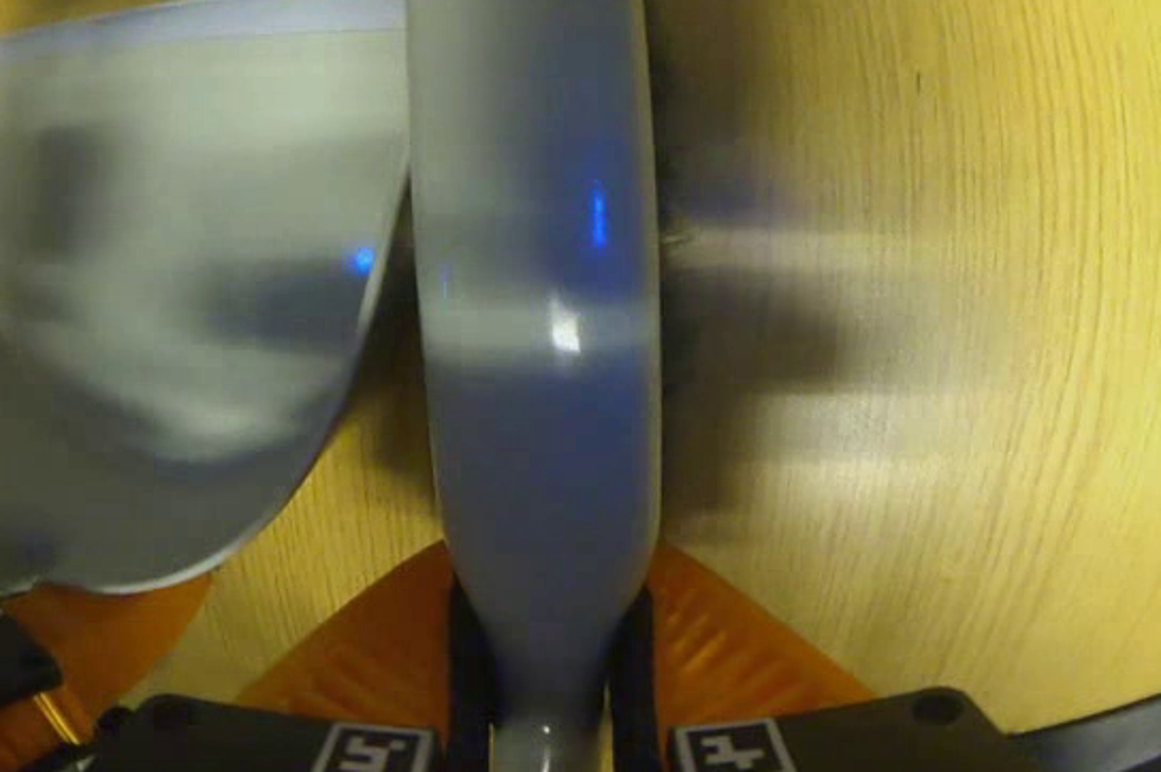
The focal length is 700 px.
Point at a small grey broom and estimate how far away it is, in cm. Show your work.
Location: (530, 265)
Edge pixels: (432, 415), (658, 404)
Size in the image = √((658 − 432)² + (415 − 404)²) = 226 px
Real size ≈ 3.2 cm
Depth = focal length × real size / size in the image = 700 × 3.2 / 226 = 9.9 cm
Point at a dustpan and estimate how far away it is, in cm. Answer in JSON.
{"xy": [124, 288], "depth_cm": 19.0}
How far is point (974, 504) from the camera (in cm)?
13.9
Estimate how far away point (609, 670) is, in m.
0.103
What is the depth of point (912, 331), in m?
0.136
